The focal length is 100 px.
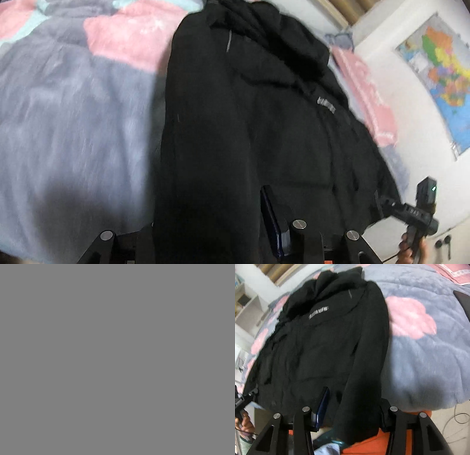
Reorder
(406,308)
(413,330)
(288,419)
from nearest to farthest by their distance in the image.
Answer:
(288,419) < (413,330) < (406,308)

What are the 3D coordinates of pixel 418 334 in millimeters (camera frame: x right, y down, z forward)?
(95, -36, 124)

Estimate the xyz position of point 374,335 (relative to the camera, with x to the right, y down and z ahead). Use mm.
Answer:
(27, -30, 122)

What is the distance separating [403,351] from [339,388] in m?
0.096

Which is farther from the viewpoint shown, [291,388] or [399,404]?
[291,388]

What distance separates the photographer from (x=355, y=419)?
7.6cm

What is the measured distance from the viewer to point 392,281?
225mm

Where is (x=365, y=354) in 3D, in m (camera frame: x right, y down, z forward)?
(0.014, -0.006, 0.112)

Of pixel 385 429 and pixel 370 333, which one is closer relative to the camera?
pixel 385 429

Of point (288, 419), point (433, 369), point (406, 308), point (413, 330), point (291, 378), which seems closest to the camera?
point (288, 419)

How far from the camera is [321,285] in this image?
28.7cm

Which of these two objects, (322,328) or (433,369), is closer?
(433,369)

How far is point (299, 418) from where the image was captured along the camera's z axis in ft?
0.192

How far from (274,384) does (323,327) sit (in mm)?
185

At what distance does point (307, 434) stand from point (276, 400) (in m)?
0.194

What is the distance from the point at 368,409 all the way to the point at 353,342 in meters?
0.102

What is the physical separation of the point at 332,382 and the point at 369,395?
68 millimetres

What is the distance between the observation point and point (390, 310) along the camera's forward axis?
166 mm

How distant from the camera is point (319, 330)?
0.666 ft

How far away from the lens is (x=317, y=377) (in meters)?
0.152

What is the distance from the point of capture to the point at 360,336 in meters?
0.156

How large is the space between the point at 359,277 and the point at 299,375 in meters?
0.297

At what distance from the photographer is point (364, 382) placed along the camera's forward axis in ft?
0.312
